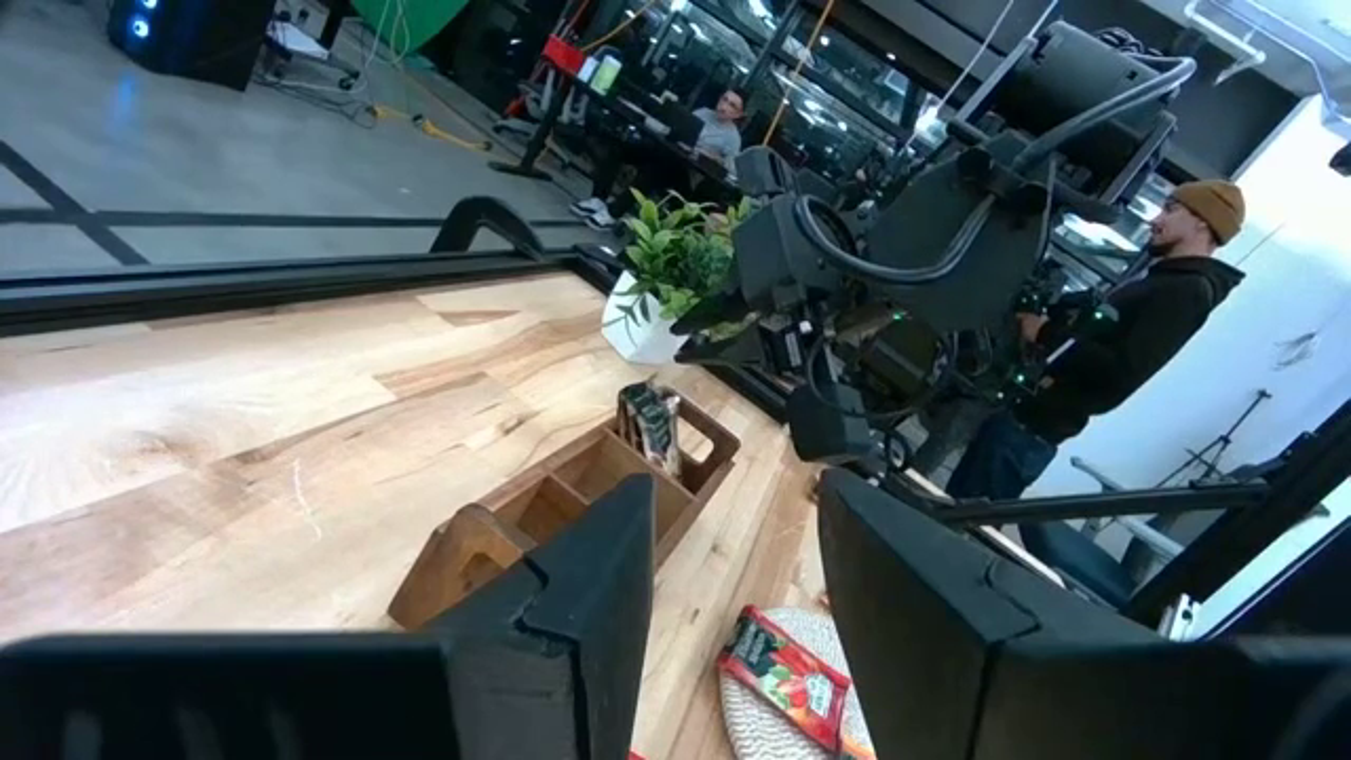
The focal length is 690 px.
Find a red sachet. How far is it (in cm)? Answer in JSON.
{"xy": [767, 661], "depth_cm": 37.1}
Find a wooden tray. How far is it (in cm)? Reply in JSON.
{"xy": [541, 499], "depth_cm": 33.7}
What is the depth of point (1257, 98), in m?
3.31
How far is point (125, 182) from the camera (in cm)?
203.9
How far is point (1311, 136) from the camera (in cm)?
324.1
